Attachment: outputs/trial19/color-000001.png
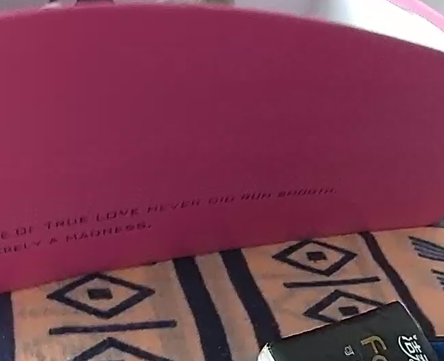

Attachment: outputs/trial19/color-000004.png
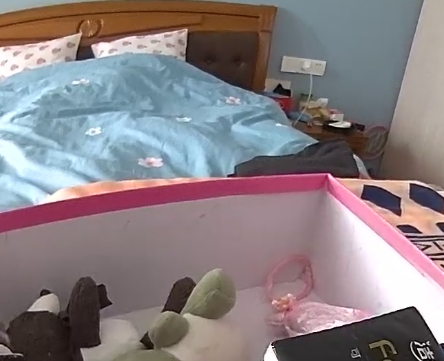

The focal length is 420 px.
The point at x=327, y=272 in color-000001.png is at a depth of 18.7 centimeters.
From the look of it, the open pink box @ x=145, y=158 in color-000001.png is 14.2 centimeters from the camera.
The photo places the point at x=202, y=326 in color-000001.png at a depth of 15.5 centimeters.
